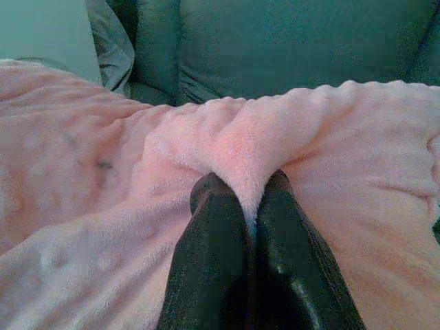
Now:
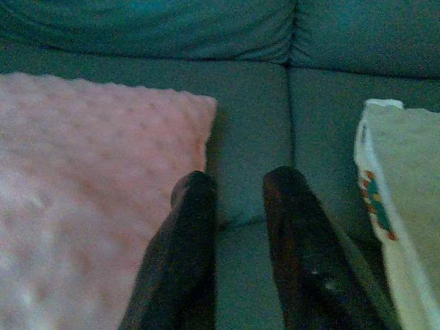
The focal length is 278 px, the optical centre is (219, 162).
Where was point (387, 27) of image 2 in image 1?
out of view
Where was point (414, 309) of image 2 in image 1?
out of view
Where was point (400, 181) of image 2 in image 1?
out of view
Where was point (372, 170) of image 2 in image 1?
out of view
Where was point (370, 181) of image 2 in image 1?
out of view
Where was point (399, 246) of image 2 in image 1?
out of view
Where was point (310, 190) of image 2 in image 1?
on the gripper
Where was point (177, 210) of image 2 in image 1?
on the gripper
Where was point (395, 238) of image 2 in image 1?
out of view
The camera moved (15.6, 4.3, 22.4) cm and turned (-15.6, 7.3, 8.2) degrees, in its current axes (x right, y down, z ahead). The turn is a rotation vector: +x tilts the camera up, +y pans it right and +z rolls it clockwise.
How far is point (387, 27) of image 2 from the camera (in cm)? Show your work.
Same point in image 1: out of view, so can't triangulate
Depth ≈ 37.9 cm
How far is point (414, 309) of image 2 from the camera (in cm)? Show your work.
Same point in image 1: out of view, so can't triangulate
Depth ≈ 16.2 cm
